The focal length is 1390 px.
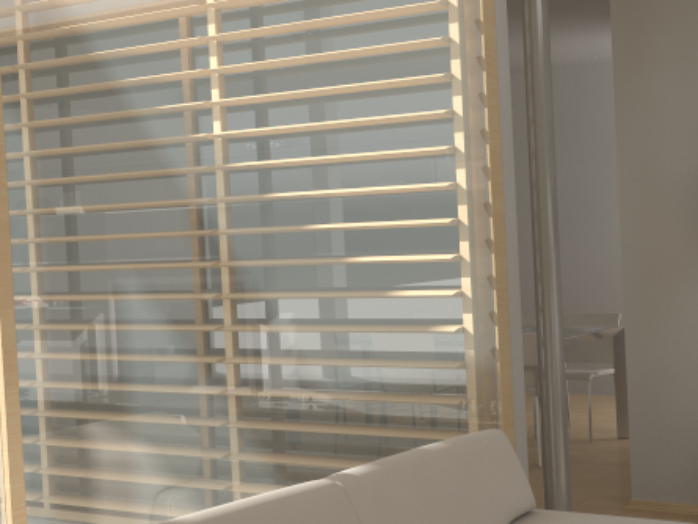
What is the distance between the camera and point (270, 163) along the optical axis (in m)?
4.79

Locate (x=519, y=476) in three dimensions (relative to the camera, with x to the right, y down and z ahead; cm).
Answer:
(54, 68, 438)

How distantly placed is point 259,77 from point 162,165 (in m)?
0.56

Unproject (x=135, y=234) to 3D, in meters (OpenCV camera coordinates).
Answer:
(-0.65, -0.08, 4.29)

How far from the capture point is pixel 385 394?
5.28 metres

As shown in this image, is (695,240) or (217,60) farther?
(695,240)

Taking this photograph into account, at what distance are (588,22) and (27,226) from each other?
5.44 metres

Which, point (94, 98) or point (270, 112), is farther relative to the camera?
point (270, 112)

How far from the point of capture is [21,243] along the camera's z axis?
3947mm

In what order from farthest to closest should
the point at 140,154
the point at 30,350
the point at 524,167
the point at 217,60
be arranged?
the point at 524,167, the point at 217,60, the point at 140,154, the point at 30,350

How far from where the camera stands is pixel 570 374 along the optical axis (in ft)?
30.0

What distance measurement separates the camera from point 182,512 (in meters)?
4.42

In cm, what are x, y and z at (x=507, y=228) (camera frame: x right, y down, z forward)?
(69, -15, 601)

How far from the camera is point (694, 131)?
22.0 ft

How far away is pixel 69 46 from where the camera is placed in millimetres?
4102

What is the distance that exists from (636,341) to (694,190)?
823 mm

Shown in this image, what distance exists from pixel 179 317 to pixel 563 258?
7.42 metres

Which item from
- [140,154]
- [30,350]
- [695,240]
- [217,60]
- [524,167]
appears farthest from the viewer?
[524,167]

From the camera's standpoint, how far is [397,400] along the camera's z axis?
17.5ft

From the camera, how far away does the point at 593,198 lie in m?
11.3

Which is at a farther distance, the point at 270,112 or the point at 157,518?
the point at 270,112

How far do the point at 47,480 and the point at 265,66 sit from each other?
1604 millimetres

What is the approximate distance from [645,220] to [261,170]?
278 centimetres
